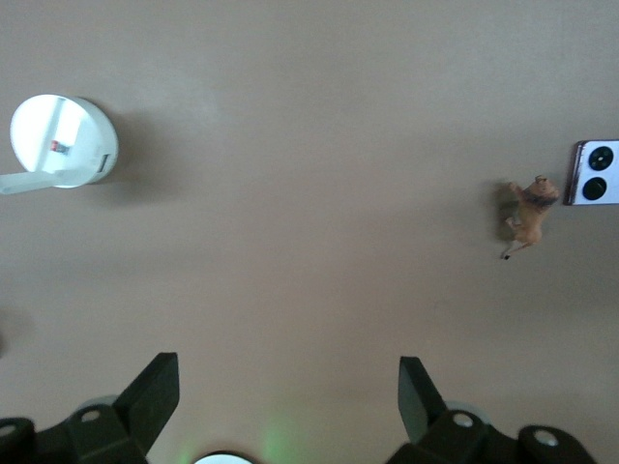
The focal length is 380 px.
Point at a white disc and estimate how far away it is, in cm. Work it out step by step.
Position in the image: (63, 141)
Edge pixels: (11, 145), (116, 136)
Size in pixels = sqrt((116 - 11)^2 + (145 - 136)^2) = 105 px
Actual size: about 13.0 cm
Distance = focal length * actual size / size in pixels = 380 * 13.0 / 105 = 47.0 cm
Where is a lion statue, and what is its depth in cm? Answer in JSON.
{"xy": [527, 215], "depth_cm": 47.9}
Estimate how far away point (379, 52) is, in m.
0.470
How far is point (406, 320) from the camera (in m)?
0.581
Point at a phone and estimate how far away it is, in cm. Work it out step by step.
Position in the image: (595, 174)
Edge pixels: (590, 140), (590, 205)
Size in pixels = 205 - 140 = 65 px
Actual size: about 8.6 cm
Distance = focal length * actual size / size in pixels = 380 * 8.6 / 65 = 50.3 cm
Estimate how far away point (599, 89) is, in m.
0.476
